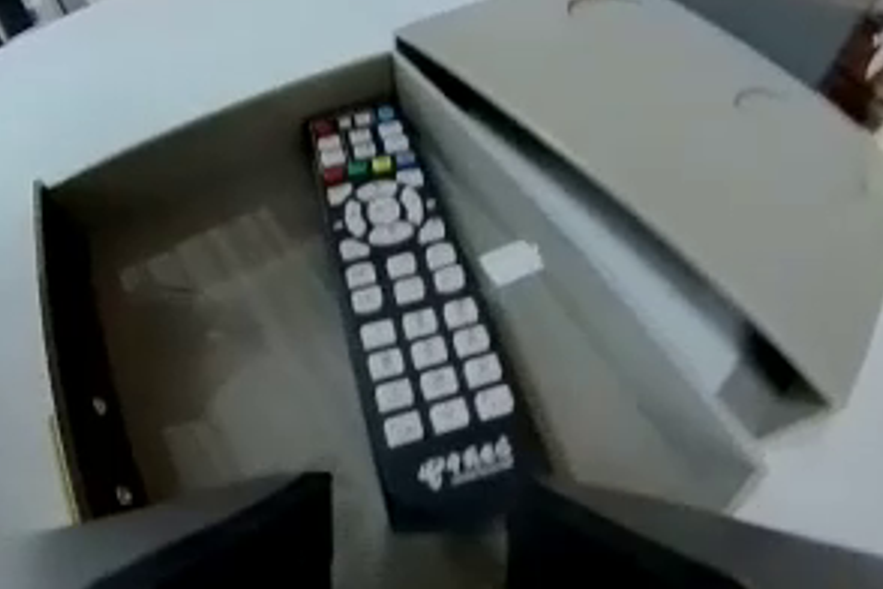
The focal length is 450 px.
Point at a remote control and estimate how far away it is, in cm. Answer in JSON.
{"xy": [452, 437], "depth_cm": 13.6}
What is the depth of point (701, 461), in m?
0.132
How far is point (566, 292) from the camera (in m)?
0.169
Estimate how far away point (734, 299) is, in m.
0.133
